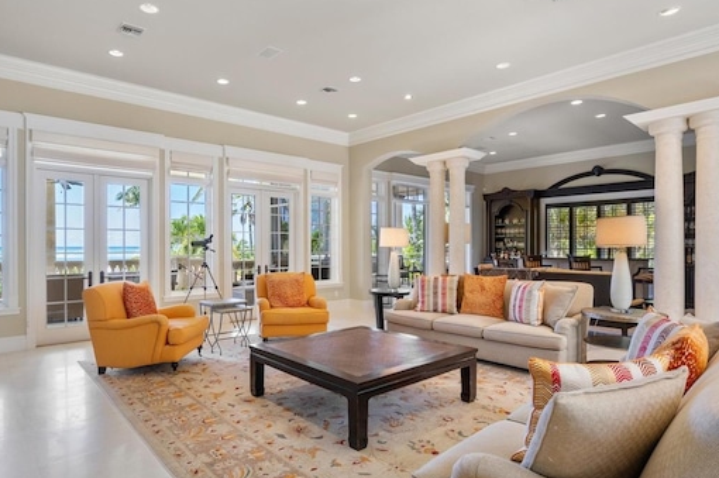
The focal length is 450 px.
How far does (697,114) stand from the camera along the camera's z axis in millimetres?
4666

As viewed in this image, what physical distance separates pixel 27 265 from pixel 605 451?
563cm

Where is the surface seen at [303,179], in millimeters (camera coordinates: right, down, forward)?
(-938, -976, 7396)

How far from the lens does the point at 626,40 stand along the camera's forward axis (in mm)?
4702

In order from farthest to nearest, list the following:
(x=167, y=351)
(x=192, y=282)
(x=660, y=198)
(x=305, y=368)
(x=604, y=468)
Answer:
(x=192, y=282), (x=660, y=198), (x=167, y=351), (x=305, y=368), (x=604, y=468)

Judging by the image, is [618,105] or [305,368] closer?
[305,368]

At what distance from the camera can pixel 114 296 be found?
160 inches

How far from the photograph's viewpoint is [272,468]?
7.84 feet

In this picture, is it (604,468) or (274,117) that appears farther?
(274,117)

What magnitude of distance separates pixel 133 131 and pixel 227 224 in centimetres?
177

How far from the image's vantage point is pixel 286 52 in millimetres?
4661

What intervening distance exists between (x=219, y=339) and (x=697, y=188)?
5.41m

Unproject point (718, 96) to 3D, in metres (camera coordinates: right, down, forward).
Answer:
(3.36, -1.34, 4.56)

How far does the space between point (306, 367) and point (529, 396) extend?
1807 millimetres

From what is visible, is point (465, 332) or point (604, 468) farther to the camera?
point (465, 332)

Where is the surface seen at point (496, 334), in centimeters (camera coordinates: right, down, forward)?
(129, 92, 439)

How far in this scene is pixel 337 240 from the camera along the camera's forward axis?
26.2 ft

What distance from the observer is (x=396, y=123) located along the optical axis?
287 inches

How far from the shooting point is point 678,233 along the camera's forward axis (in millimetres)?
4809

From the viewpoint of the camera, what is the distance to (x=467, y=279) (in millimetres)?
5215

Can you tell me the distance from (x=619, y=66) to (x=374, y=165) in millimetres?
3818

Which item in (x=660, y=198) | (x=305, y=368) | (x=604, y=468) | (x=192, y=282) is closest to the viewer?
(x=604, y=468)

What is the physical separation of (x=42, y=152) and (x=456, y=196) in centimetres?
533
